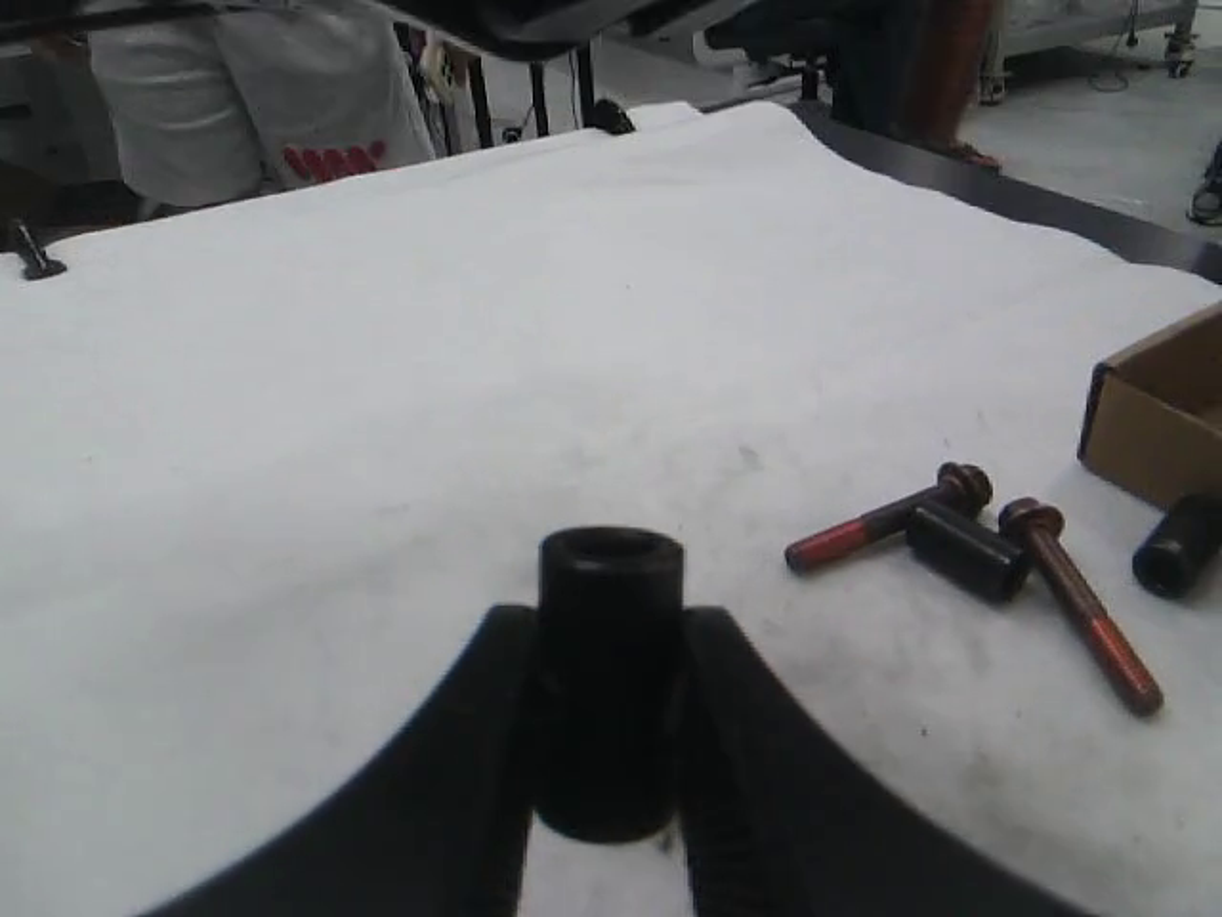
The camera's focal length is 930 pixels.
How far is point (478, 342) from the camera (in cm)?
45.7
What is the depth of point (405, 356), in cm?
45.1
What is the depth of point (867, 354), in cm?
42.5
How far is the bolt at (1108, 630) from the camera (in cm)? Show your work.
True size ≈ 7.4 cm
Edge pixels: (1016, 501), (1161, 705)
Size in the image = sqrt((1161 - 1016)^2 + (705 - 501)^2) = 250 px
Depth = focal length * true size / size in the image = 930 * 7.4 / 250 = 27.5 cm
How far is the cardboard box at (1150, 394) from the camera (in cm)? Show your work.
True size ≈ 5.9 cm
Edge pixels: (1150, 337), (1150, 501)
Size in the image = 501 - 337 = 164 px
Depth = focal length * true size / size in the image = 930 * 5.9 / 164 = 33.5 cm
